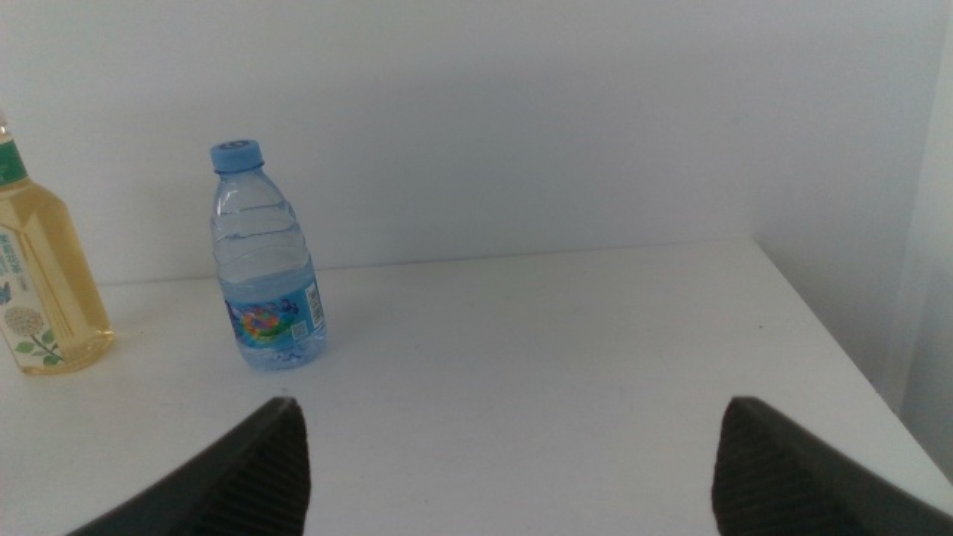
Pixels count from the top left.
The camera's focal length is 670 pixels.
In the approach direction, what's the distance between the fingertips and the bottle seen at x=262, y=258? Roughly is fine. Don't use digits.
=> Three hundred forty-seven millimetres.
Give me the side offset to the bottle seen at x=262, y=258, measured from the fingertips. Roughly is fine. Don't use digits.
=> One hundred fifty-seven millimetres left.
